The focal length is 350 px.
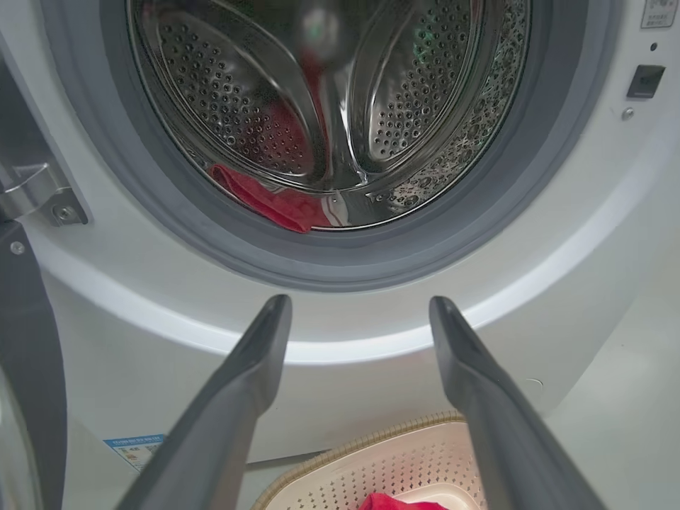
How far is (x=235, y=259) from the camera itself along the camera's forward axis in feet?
0.867

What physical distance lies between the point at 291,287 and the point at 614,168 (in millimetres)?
262

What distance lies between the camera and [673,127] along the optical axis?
21.3 cm

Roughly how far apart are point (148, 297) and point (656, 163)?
0.384 m

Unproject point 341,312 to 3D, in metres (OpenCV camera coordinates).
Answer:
(0.002, 0.051, 0.307)

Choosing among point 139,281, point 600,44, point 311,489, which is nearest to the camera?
point 600,44

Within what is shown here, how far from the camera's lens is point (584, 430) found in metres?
0.490

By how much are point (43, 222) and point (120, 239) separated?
4.3 centimetres

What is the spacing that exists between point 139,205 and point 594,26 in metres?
0.294

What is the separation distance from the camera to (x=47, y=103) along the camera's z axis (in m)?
0.189

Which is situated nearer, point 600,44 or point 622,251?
point 600,44

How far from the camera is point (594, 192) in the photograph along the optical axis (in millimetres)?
250

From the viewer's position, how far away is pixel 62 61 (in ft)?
0.583

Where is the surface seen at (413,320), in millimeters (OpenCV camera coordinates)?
(70, 62, 322)

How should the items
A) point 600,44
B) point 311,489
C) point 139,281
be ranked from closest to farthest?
point 600,44
point 139,281
point 311,489

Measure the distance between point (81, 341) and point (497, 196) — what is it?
1.119ft

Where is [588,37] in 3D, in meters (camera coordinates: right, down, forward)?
(0.143, -0.126, 0.188)

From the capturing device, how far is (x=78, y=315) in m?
0.261

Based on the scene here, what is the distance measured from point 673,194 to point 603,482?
42.6 cm

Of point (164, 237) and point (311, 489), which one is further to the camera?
point (311, 489)

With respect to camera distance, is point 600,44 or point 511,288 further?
point 511,288

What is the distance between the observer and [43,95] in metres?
0.187

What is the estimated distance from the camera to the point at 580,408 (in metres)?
0.519
